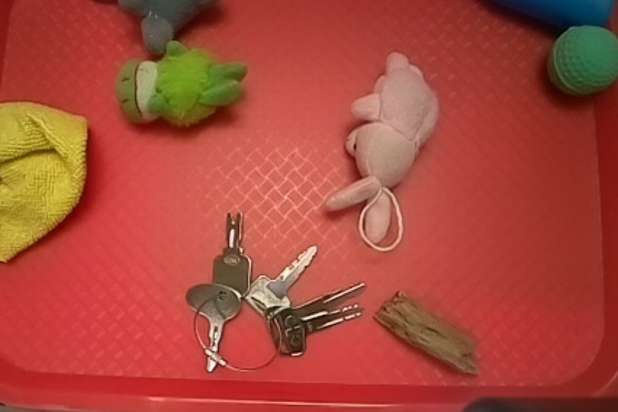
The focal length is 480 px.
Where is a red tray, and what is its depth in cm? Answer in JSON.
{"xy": [26, 366], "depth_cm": 29.5}
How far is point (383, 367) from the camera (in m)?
0.285
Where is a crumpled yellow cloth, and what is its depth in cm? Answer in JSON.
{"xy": [21, 176], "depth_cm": 27.7}
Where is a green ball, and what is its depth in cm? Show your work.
Pixel: (585, 58)
Opposite edges: (586, 26), (586, 95)
Size in the image = 95 − 26 = 69 px
Actual size ≈ 4.0 cm
Distance = focal length × actual size / size in the image = 480 × 4.0 / 69 = 27.8 cm
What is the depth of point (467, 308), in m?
0.285
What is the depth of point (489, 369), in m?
0.282
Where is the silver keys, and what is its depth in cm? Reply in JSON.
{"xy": [253, 299], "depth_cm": 28.9}
